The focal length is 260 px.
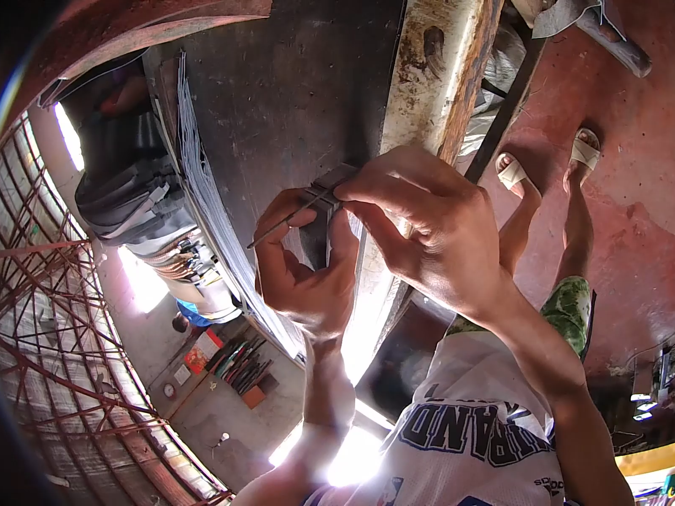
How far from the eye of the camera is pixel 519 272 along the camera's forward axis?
1096 millimetres

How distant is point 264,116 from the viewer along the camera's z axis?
0.243 m

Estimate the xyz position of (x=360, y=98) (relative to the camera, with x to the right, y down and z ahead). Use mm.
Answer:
(13, -110, 162)

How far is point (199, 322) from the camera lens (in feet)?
7.669

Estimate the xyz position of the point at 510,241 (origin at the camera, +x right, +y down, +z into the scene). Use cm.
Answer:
(49.7, -3.4, 63.0)

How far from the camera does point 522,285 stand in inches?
44.05

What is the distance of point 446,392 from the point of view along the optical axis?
16.33 inches

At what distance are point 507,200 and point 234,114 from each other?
3.405 feet

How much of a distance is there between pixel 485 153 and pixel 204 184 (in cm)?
56.2

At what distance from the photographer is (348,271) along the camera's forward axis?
0.196 meters

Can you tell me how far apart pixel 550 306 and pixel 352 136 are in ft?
1.760

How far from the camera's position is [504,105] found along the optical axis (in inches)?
15.30

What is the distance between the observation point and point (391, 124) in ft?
0.531

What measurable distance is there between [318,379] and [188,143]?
42.6 cm

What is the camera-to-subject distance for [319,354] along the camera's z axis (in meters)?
0.244

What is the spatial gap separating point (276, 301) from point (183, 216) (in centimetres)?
86.7

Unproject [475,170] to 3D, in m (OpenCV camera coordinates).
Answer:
(0.271, -0.167, 0.448)

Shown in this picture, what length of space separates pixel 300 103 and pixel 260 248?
0.427ft
